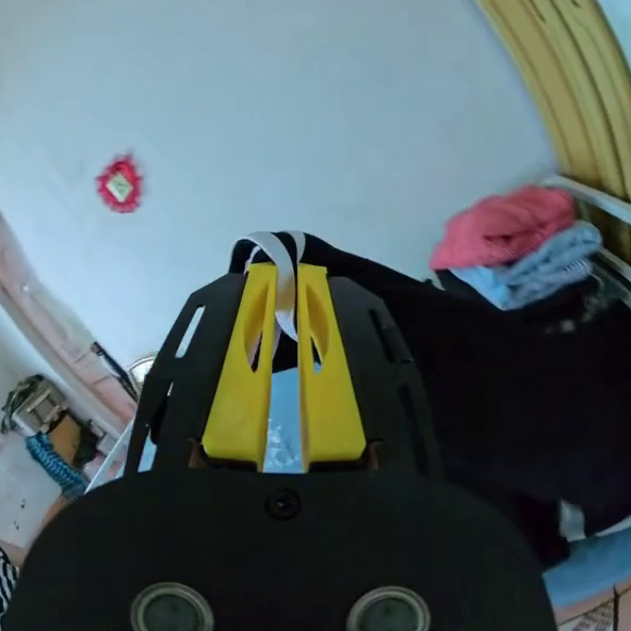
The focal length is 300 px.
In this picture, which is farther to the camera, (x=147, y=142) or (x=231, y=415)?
(x=147, y=142)

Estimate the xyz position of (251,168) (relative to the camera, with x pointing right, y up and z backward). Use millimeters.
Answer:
(-212, 488, -901)

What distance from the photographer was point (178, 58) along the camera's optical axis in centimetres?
68.3

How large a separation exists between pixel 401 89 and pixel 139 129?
3.045 feet

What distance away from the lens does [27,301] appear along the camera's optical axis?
154.9 centimetres

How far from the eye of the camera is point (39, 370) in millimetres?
1917

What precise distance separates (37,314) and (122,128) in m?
1.722

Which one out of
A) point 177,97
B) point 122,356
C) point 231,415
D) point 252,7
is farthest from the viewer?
point 122,356

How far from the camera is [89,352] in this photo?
168.0cm

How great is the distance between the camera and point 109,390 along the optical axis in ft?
6.273

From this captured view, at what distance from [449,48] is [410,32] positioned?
0.442 ft

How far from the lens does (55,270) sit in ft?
4.028

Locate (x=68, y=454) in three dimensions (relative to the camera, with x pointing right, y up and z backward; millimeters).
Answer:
(-2142, -1350, -1958)

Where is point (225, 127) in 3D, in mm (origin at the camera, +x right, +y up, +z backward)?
(-290, 615, -823)

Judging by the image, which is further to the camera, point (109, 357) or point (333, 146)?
point (109, 357)

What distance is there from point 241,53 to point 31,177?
1.211 meters

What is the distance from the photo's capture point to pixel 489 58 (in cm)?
64.8

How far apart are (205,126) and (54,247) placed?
1.082 m

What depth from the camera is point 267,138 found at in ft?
2.773

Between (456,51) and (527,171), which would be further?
(527,171)

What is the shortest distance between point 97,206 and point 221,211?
1.931 ft

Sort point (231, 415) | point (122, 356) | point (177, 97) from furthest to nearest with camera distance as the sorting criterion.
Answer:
point (122, 356), point (177, 97), point (231, 415)

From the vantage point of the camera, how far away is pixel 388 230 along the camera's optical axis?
1.004 m
